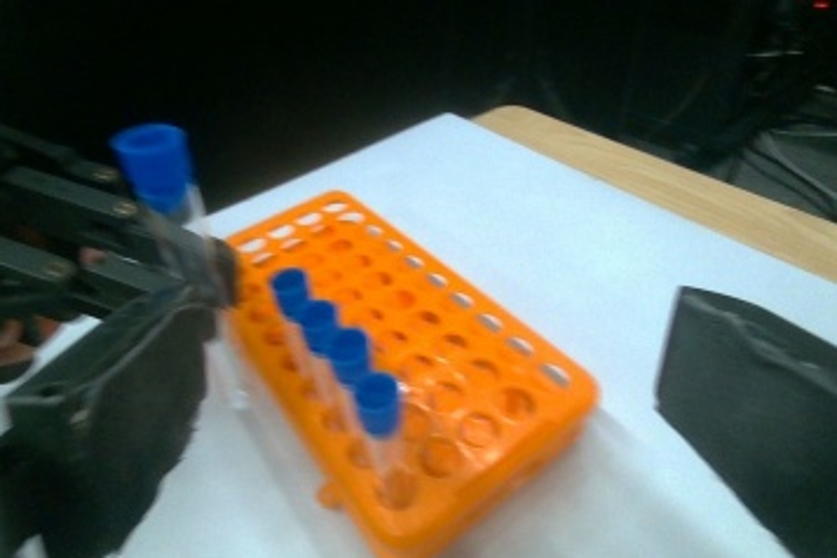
With the gripper opened to 33 mm, will the blue cap at <151, 146> fit between the fingers? Answer: yes
Which is farther from the spot the photo was taken from, the blue cap at <151, 146> or the blue-capped test tube at <350, 359>? Answer: blue-capped test tube
What's the depth to the orange rack? [mm] Digits only. Answer: 239
